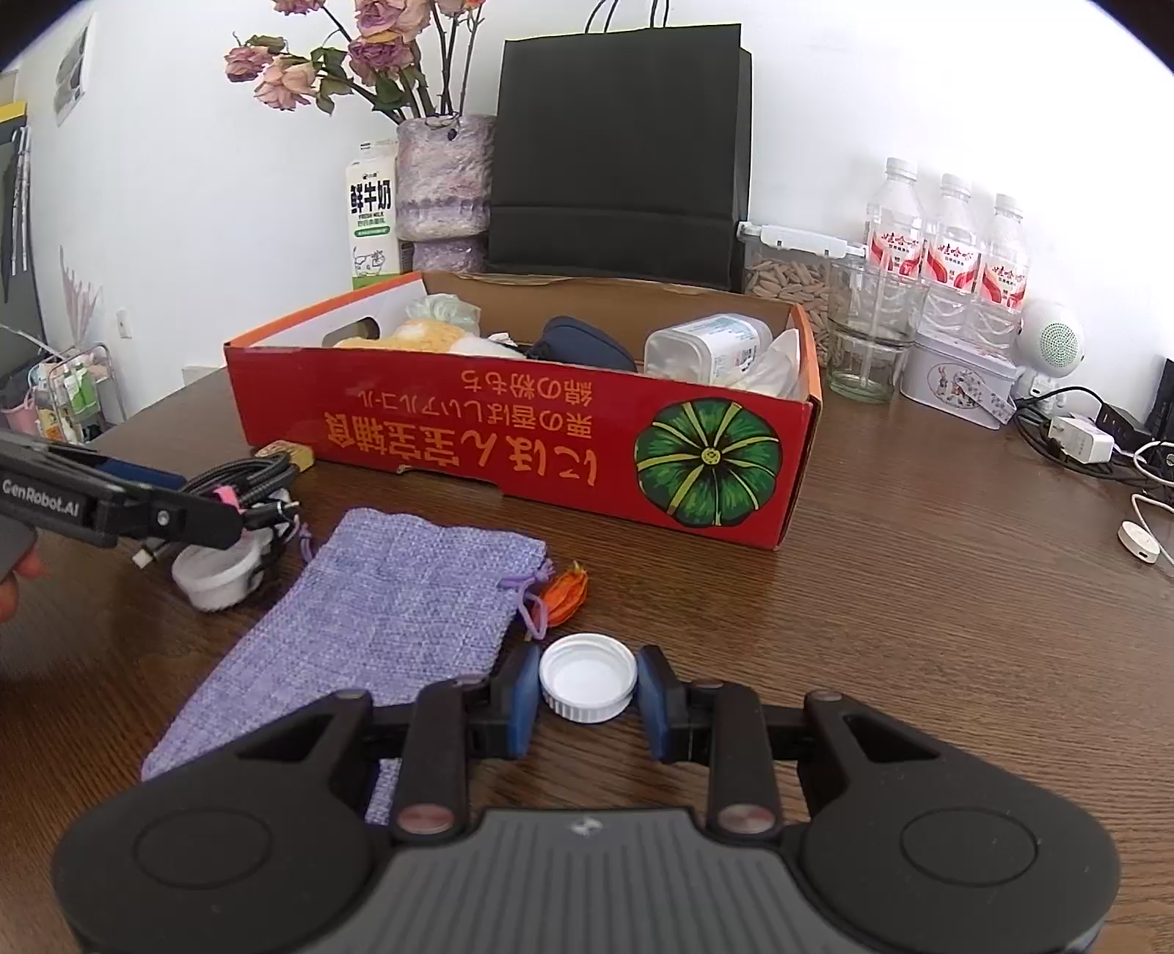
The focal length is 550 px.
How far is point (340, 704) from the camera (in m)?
0.082
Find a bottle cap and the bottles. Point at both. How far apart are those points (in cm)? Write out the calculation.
Bottle cap: pixel (587, 676), depth ≈ 14.8 cm
Bottles: pixel (946, 257), depth ≈ 39.8 cm
Offset in the image plane ≈ 46.5 cm
Depth offset = 39.8 - 14.8 = 25.0 cm
Total distance = √(offset in the image plane² + depth offset²) = √(46.5² + 25.0²) = 52.8 cm
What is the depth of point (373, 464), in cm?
27.5
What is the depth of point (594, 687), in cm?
14.6
